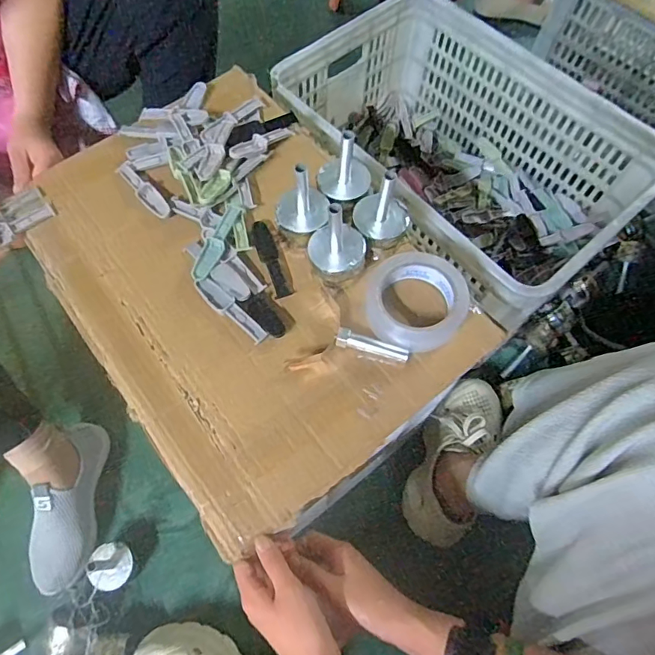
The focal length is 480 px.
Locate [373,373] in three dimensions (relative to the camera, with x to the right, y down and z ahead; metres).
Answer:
(0.048, 0.049, 0.505)

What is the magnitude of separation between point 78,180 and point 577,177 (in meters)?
0.769

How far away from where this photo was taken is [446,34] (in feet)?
2.806

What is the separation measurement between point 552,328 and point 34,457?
0.812 m

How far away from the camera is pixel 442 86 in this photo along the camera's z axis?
3.033 ft

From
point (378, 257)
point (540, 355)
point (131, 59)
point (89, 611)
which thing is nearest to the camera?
point (378, 257)

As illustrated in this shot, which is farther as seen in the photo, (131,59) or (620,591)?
(131,59)

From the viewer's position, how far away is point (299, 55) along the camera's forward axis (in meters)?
0.758

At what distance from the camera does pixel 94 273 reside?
0.547 meters

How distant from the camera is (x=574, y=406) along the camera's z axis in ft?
1.399

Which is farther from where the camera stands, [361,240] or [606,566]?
[361,240]

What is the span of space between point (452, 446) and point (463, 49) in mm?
676

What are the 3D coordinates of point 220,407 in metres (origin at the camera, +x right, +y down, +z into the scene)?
(-0.110, 0.082, 0.484)

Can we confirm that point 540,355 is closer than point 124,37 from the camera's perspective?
No

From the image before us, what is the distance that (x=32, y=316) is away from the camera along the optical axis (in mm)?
864

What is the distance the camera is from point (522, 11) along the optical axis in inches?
48.26

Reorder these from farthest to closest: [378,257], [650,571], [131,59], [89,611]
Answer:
[131,59] > [89,611] > [378,257] > [650,571]

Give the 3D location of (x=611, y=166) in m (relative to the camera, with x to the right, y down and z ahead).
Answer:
(0.442, -0.250, 0.771)

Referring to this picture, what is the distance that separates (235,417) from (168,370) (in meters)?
0.091

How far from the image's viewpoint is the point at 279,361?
1.654ft

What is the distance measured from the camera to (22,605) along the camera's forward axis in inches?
26.23

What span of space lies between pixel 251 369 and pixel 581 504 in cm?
31.8

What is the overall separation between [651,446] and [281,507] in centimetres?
29.9
